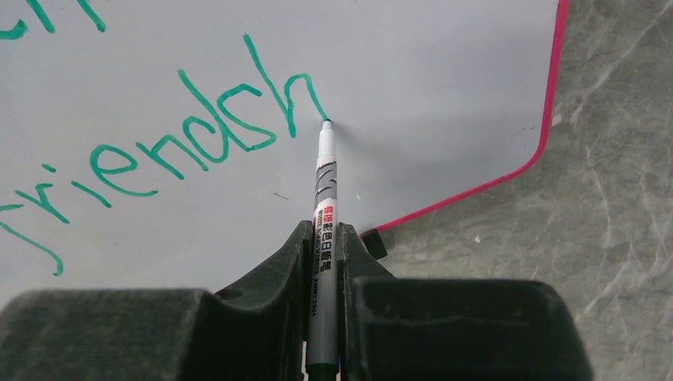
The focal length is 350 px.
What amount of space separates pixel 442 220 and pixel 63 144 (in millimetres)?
250

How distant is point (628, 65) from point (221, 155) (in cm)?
33.6

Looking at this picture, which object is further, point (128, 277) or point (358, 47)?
point (128, 277)

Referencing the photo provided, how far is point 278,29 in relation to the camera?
15.1cm

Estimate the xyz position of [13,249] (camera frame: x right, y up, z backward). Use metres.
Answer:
(-0.189, -0.035, -0.196)

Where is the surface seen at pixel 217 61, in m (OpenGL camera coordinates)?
(-0.057, 0.057, -0.154)

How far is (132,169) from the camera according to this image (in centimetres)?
18.0

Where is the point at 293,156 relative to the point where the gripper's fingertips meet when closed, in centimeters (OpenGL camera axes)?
(-2.3, 3.7, -4.9)

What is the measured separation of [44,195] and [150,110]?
0.257ft

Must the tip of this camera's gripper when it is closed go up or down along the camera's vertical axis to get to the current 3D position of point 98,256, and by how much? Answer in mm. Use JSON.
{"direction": "down", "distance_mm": 24}

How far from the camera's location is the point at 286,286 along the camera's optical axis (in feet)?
0.269

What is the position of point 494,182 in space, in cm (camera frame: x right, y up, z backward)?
(11.1, 0.5, -25.2)

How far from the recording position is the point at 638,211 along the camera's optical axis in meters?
0.273

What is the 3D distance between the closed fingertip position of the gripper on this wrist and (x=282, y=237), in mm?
98

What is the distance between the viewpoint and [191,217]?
0.209 m

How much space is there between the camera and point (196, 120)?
0.170 m

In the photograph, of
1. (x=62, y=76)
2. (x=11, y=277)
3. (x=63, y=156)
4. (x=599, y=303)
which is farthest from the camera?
(x=599, y=303)

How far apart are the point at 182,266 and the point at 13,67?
142mm

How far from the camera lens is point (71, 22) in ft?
0.433

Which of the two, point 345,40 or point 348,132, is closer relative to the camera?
point 345,40

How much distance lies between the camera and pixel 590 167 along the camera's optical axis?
280mm

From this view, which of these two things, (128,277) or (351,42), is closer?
(351,42)

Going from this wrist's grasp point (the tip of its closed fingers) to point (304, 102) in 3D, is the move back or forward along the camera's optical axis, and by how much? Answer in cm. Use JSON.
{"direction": "forward", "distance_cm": 2.8}

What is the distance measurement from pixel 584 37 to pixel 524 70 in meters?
0.158

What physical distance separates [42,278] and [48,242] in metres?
0.035

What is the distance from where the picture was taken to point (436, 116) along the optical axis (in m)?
0.202

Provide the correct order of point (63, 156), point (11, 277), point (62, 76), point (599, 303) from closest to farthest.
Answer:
1. point (62, 76)
2. point (63, 156)
3. point (11, 277)
4. point (599, 303)
